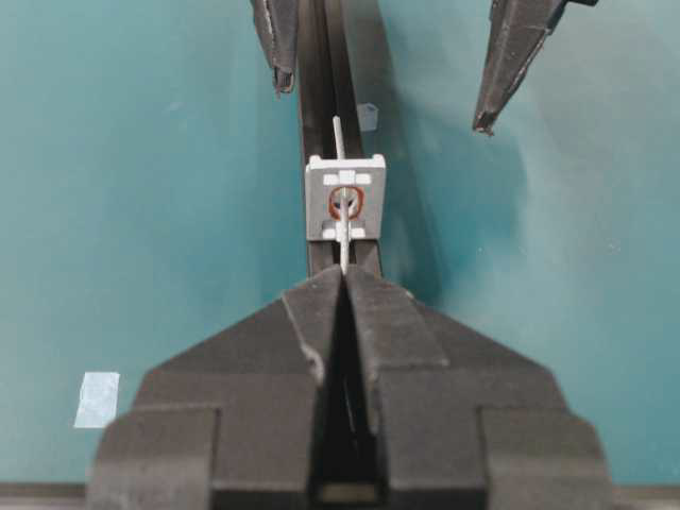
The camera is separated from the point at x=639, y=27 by 33.9 cm.
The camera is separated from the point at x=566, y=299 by 23.0 cm.
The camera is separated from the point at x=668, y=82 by 31.3 cm.
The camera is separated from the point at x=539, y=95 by 30.0 cm.
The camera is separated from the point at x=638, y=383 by 21.1 cm.
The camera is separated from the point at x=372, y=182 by 17.2 cm.
